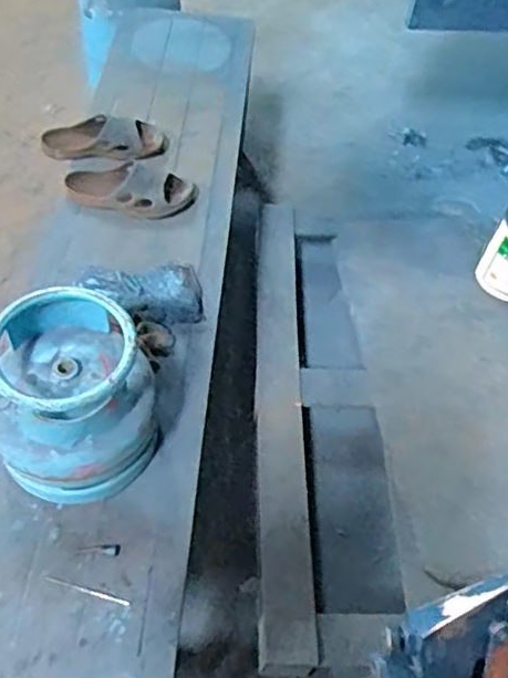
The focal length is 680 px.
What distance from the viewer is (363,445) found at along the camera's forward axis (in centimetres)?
155.3

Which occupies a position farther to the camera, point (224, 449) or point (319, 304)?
point (319, 304)

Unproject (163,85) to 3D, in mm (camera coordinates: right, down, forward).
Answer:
(-232, -648, 1731)

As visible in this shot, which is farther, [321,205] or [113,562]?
[321,205]

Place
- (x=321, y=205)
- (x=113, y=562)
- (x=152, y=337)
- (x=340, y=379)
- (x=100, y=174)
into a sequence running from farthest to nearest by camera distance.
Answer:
(x=321, y=205) > (x=340, y=379) > (x=100, y=174) > (x=152, y=337) > (x=113, y=562)

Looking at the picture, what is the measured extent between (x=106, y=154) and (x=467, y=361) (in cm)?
95.5

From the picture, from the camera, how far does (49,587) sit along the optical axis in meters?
0.980

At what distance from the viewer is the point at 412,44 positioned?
2274 mm

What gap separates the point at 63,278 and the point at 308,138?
3.886ft

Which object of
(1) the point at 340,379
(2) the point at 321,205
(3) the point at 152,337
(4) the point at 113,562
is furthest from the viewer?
(2) the point at 321,205

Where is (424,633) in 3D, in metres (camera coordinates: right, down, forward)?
(0.069, 0.119, 0.275)

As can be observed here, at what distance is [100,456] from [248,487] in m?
0.609

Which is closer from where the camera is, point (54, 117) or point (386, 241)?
point (386, 241)

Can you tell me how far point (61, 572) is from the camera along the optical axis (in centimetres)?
99.2

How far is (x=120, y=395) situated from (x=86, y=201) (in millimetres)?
602

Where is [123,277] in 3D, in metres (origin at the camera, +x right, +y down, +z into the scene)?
(-0.249, -0.118, 1.284)

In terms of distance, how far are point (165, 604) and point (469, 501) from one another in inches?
28.83

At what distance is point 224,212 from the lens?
4.833 ft

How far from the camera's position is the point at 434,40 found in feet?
7.395

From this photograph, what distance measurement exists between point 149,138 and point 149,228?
0.292m

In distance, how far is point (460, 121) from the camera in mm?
2286

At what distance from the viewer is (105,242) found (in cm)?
134.4

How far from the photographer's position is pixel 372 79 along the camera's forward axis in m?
2.419
